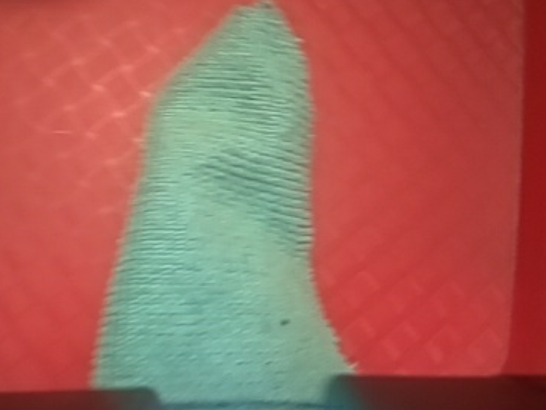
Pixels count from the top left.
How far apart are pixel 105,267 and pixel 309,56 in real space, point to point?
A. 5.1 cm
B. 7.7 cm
B.
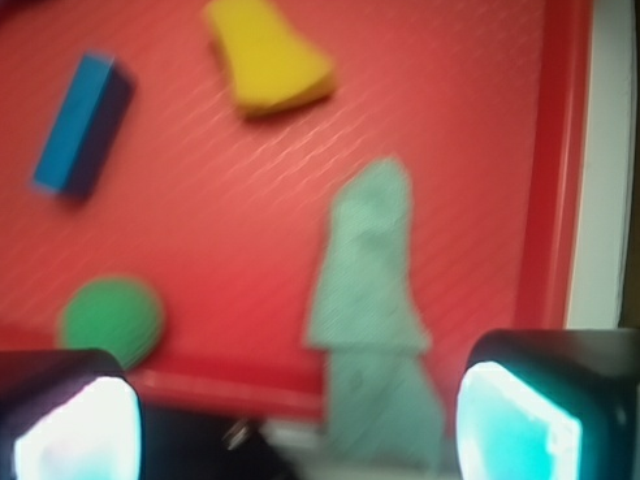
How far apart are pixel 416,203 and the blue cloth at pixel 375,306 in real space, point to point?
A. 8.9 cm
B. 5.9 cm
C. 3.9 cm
B.
